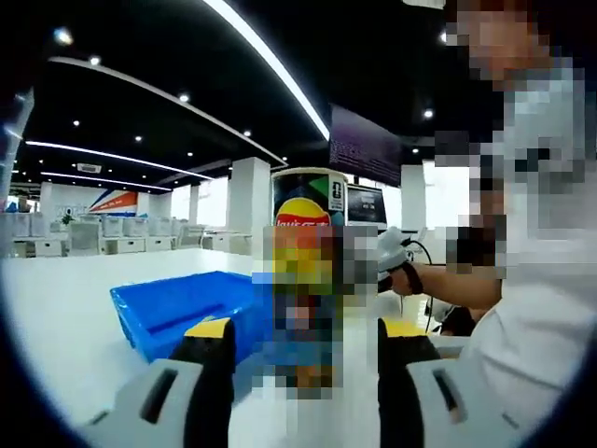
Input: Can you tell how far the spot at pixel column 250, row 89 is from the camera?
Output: 237.6 cm
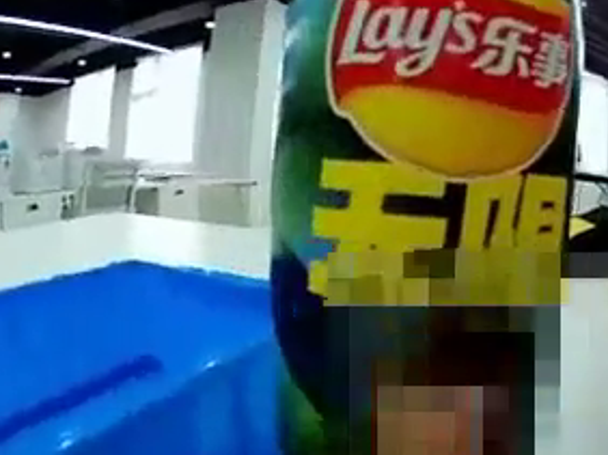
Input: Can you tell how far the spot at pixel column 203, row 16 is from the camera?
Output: 464.0 cm
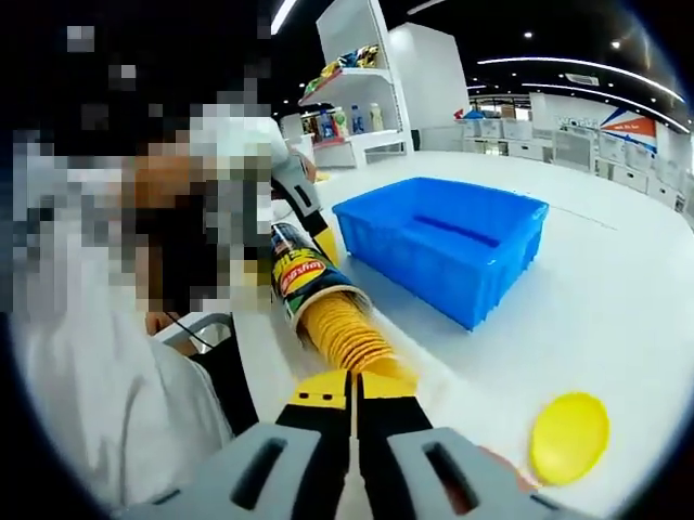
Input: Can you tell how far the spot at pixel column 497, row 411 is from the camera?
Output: 11.0 cm
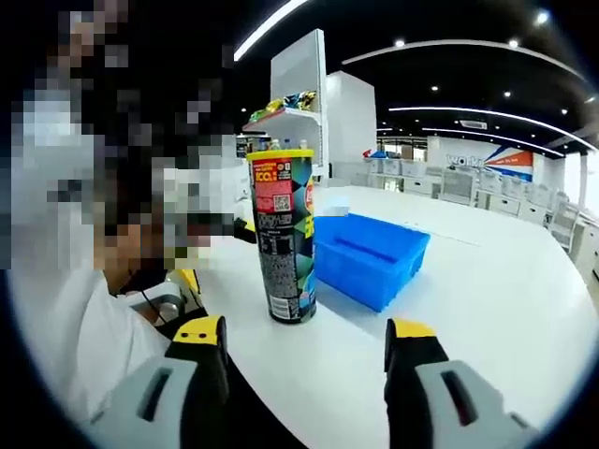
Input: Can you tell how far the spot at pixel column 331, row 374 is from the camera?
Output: 16.1 cm
